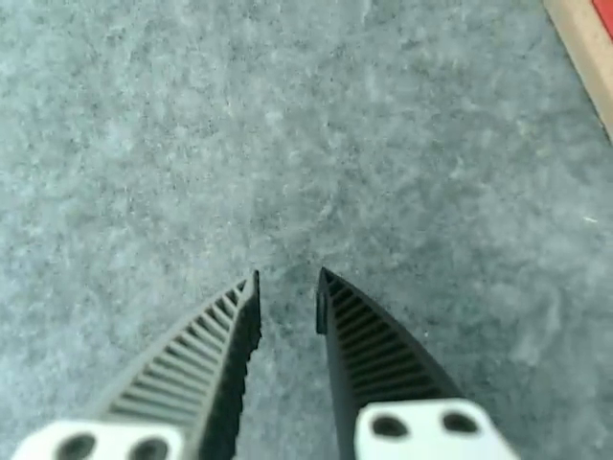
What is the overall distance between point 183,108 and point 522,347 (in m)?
0.142

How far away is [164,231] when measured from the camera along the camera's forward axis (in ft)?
0.496

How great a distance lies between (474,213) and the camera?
14.8 centimetres

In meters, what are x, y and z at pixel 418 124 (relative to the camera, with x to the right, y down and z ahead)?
(0.043, -0.036, 0.155)

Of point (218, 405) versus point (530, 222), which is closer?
point (218, 405)

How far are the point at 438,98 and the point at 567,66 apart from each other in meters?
0.048

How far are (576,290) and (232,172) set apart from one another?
12.1cm

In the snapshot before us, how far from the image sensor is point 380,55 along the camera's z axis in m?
0.161

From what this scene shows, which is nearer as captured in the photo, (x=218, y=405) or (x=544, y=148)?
(x=218, y=405)

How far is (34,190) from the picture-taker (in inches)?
6.11

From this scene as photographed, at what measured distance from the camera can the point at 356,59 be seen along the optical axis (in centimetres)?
16.1

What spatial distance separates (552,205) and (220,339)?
0.119m

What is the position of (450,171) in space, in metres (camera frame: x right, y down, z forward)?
(0.053, -0.019, 0.151)

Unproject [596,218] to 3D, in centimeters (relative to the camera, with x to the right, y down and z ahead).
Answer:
(10.0, -0.2, 14.6)

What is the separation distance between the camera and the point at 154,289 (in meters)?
0.148

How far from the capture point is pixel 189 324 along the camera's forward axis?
10.3 centimetres

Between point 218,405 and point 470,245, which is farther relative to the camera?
point 470,245

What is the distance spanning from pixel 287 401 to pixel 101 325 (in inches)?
2.65

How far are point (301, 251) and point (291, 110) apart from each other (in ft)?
0.169

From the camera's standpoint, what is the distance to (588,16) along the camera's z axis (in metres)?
0.151

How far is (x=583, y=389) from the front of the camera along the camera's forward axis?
13.9cm
